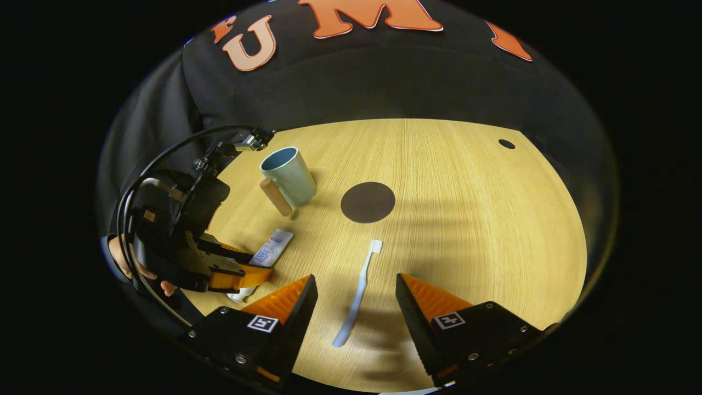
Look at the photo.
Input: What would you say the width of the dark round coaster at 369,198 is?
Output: 86 mm
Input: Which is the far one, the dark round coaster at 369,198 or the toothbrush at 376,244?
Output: the dark round coaster
